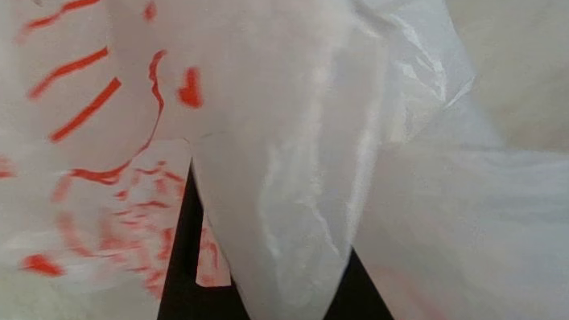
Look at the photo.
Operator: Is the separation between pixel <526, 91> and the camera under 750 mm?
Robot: Yes.
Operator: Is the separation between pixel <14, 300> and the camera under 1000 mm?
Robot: Yes.
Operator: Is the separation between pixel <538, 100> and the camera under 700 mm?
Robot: Yes.
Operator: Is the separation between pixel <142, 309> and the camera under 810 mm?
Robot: Yes.
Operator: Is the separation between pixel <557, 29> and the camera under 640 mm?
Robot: Yes.
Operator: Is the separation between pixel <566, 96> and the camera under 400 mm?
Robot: No.
